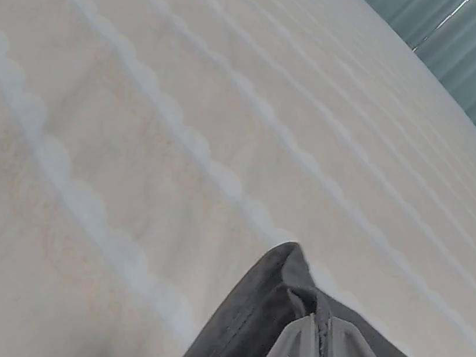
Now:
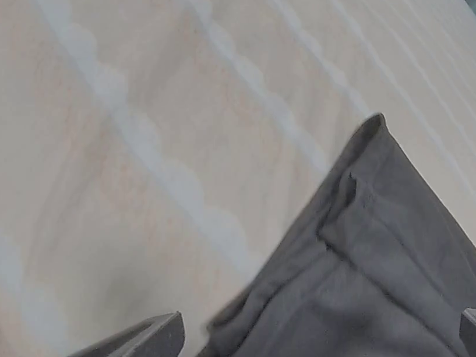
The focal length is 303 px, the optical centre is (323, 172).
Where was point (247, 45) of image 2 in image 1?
[91, 161]
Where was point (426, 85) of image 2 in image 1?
[366, 167]
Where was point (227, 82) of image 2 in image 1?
[49, 225]
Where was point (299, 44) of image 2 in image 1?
[174, 147]
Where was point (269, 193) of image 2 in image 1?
out of view
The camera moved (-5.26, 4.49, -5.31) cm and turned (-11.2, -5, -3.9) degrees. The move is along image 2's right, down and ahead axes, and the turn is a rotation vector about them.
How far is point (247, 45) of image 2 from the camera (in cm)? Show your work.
Match in image 1: (91, 161)
Lens distortion: too large to triangulate
Depth by eye ~ 18.6 cm
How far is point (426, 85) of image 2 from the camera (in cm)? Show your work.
Match in image 1: (366, 167)
Lens distortion: too large to triangulate
Depth by eye ~ 35.1 cm
